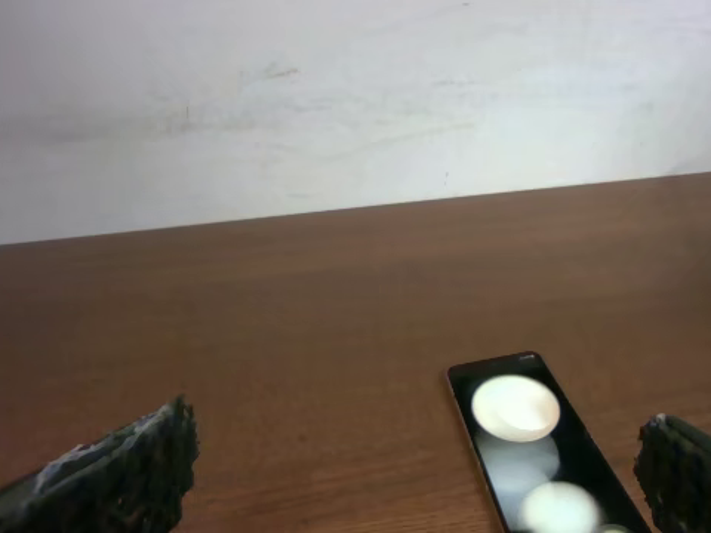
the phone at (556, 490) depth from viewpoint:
0.259 meters.
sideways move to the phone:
0.070 meters to the right.
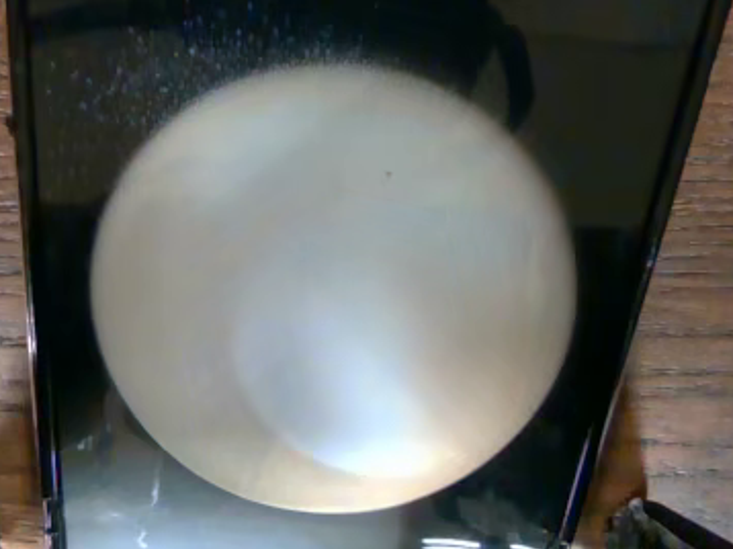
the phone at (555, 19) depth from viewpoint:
0.072 meters.
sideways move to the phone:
0.027 meters to the right.
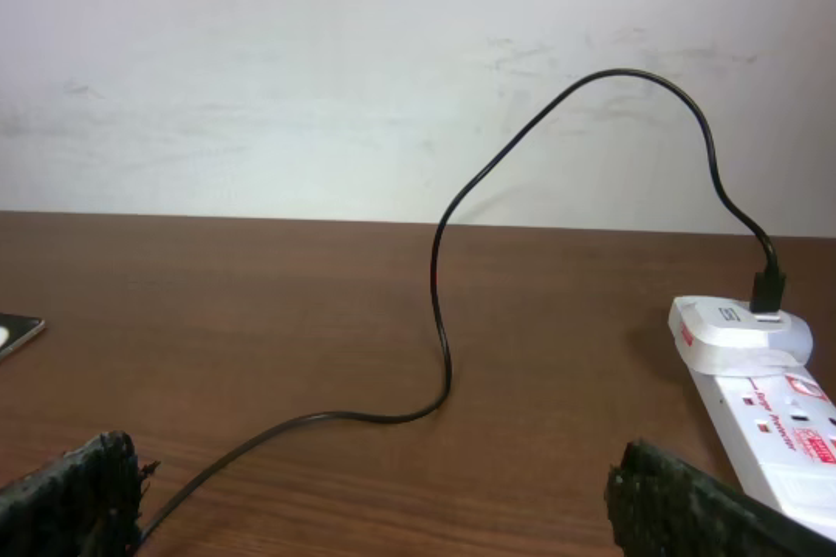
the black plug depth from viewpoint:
0.310 meters.
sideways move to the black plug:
0.240 meters to the right.
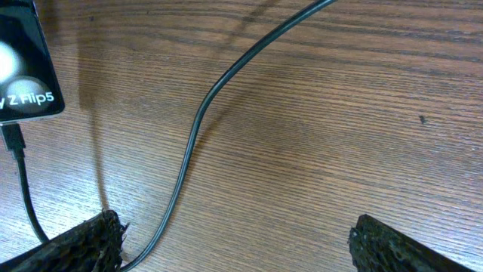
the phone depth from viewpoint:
0.168 meters.
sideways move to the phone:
0.144 meters to the left.
